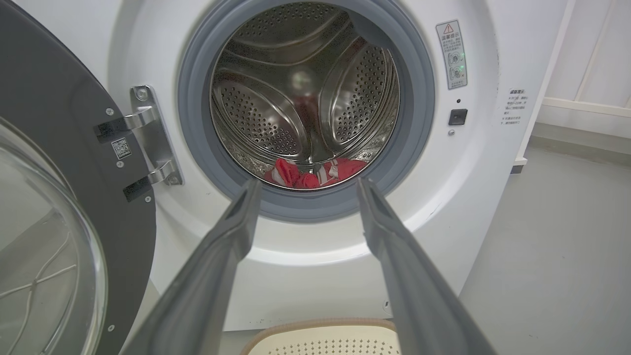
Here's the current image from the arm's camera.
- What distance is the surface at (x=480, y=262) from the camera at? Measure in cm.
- The depth is 68.8 centimeters.
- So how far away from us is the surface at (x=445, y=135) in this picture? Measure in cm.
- I'd say 35.1 centimeters.
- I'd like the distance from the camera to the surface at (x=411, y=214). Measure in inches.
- The camera is 16.4 inches from the surface at (x=411, y=214).
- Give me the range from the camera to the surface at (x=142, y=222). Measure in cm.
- Estimated at 29.9 centimeters.
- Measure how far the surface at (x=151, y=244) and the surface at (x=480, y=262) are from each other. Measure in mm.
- They're about 806 millimeters apart.
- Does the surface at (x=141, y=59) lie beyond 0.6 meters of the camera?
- no
